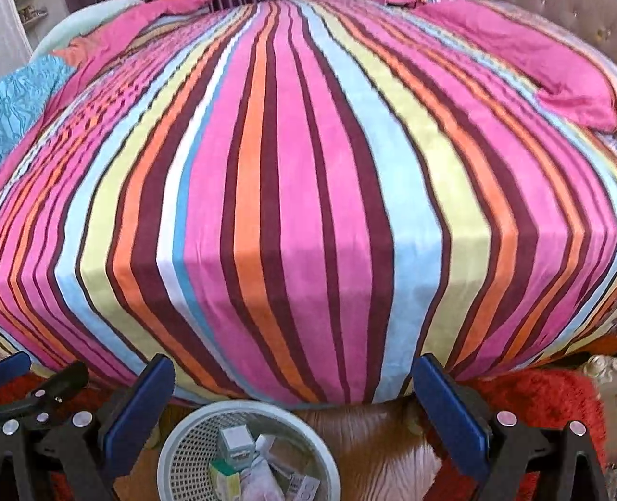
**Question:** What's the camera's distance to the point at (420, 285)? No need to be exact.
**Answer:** 18 centimeters

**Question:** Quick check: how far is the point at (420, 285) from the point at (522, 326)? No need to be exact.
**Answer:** 15 centimeters

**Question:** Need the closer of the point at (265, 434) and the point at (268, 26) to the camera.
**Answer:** the point at (265, 434)

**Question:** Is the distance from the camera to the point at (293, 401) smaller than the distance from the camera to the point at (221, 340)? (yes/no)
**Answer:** no

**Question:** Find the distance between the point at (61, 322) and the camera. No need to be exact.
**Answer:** 21 centimeters

